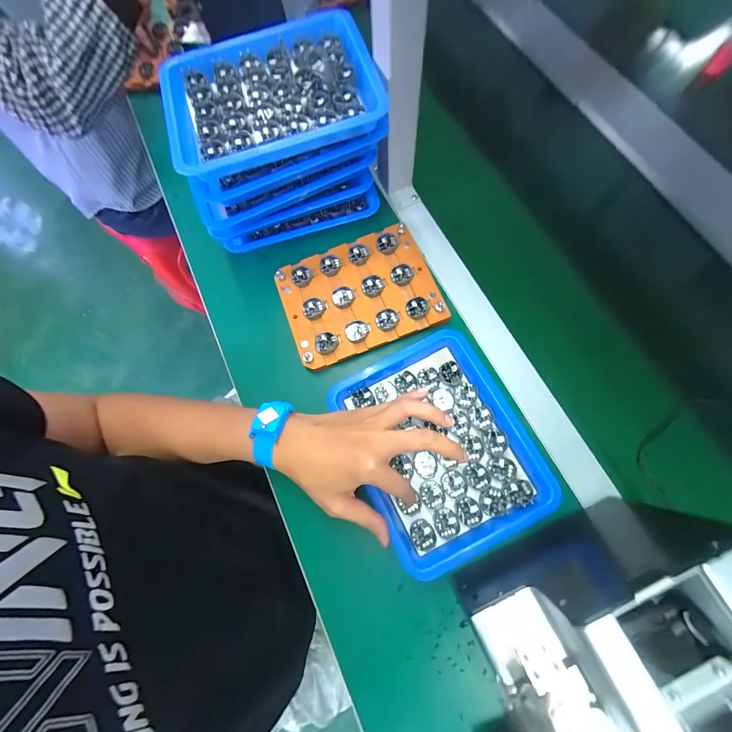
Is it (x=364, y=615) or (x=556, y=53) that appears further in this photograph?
(x=556, y=53)

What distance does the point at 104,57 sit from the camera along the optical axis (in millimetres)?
446

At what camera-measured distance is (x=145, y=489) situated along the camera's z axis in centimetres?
26.3

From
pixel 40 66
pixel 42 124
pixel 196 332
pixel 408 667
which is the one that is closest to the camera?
pixel 408 667

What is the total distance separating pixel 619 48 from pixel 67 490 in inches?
66.90

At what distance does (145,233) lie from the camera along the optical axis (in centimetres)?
84.6

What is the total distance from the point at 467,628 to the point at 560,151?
1165 mm

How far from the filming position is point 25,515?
0.563 ft

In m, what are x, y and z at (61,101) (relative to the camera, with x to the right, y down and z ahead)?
(-0.433, -0.376, 0.447)

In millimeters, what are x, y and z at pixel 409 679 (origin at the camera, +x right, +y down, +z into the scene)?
(41, 300, 301)

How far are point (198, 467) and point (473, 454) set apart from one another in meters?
0.291

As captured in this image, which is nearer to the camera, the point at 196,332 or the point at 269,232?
the point at 269,232

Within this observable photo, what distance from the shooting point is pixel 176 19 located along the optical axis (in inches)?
24.96

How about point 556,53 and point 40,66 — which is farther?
point 556,53

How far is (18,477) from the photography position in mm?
184

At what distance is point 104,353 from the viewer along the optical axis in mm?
1498

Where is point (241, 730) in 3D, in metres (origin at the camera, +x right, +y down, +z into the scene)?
(-0.089, 0.259, 0.224)

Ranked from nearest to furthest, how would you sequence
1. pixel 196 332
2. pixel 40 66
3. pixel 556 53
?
pixel 40 66 < pixel 556 53 < pixel 196 332

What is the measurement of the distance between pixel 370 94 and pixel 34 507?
1.457 feet

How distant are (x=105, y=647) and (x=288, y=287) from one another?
13.97 inches

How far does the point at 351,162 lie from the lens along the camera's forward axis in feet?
1.167

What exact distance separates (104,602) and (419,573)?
247 mm

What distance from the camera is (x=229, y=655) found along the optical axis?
9.14 inches
